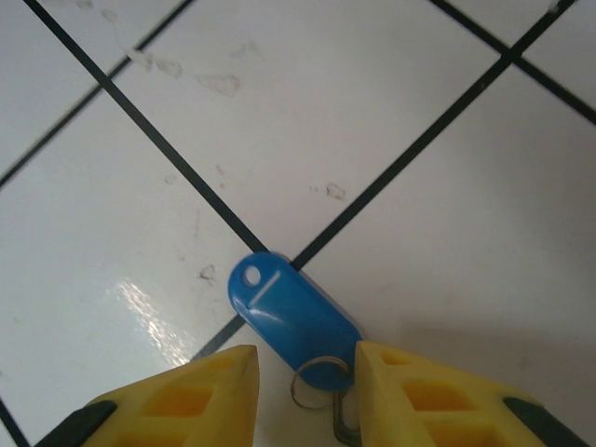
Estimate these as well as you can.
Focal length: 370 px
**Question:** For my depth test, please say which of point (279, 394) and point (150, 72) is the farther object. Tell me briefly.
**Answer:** point (150, 72)

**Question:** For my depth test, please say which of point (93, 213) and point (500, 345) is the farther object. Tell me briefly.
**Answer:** point (93, 213)

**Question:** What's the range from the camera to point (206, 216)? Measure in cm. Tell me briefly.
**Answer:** Roughly 12.2 cm.

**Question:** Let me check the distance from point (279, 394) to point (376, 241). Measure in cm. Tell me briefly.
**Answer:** Close to 5.4 cm.

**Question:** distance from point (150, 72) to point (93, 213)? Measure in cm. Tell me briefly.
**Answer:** 5.5 cm

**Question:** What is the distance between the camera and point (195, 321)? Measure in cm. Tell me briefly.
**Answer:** Depth: 11.7 cm.

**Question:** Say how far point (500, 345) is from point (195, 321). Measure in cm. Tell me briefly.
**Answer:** roughly 9.1 cm

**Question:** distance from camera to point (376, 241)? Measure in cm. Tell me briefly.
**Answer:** About 11.2 cm from the camera.

